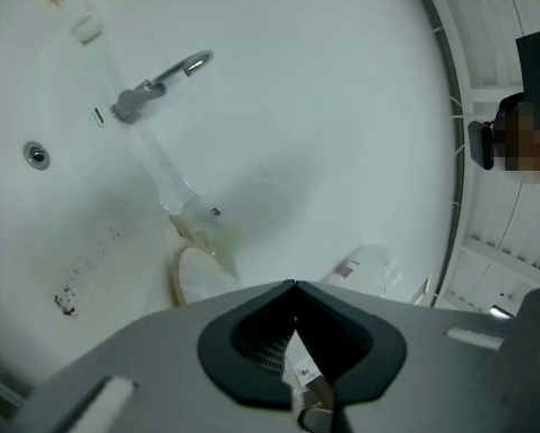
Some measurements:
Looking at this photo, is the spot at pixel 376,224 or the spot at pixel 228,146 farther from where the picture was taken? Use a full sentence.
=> Between the spot at pixel 376,224 and the spot at pixel 228,146, the one lying at greater depth is the spot at pixel 376,224.
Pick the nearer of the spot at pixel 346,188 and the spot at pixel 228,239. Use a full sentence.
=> Between the spot at pixel 346,188 and the spot at pixel 228,239, the one that comes first in depth is the spot at pixel 228,239.
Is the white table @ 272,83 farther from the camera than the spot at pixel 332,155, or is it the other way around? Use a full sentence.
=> Of the two, the white table @ 272,83 and the spot at pixel 332,155, the farther is the spot at pixel 332,155.
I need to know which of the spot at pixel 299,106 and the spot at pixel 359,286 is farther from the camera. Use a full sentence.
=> Of the spot at pixel 299,106 and the spot at pixel 359,286, the camera is farther from the spot at pixel 359,286.
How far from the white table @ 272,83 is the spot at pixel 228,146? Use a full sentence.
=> Taking depth into account, the spot at pixel 228,146 and the white table @ 272,83 are 23.3 cm apart.
